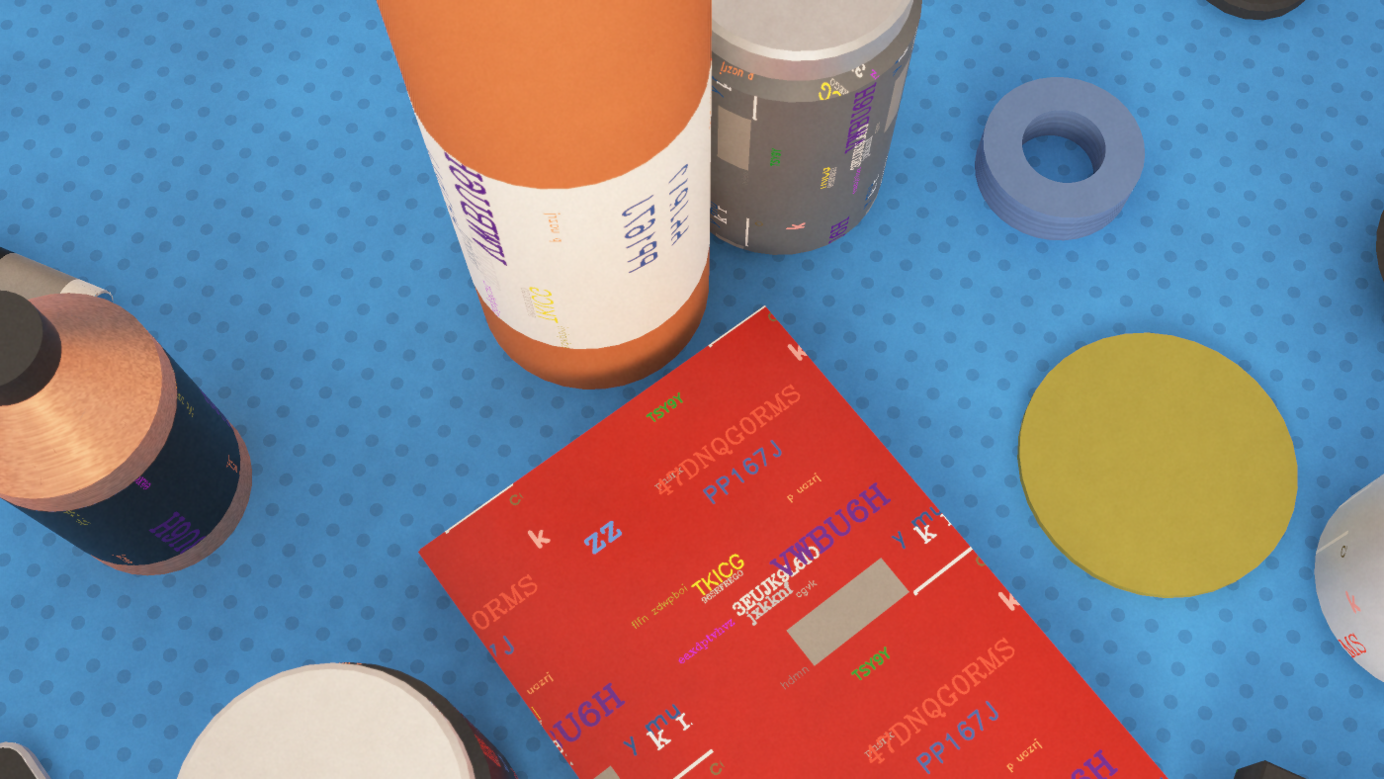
Operator: what is distance of the coaster at pixel (1157,465) to the camera
Answer in cm. Round it. Number only.
Robot: 53
Operator: Checking: how far is the spot at pixel (1073,451) from my camera right now (cm)? Round it. Number only.
Robot: 53
Operator: Quick one: the spot at pixel (1062,732) or the spot at pixel (654,4), which is farther out from the camera?
Robot: spot at pixel (1062,732)
Operator: I'd like the distance from the camera to the spot at pixel (171,389). Answer in cm. Round it. Number only.
Robot: 46
Operator: Quick check: how far is the coaster at pixel (1157,465) from the spot at pixel (171,389) (cm)? Round it. Number only.
Robot: 34
Operator: Report the depth value at the spot at pixel (1232,400). Answer in cm. Round it. Number only.
Robot: 54
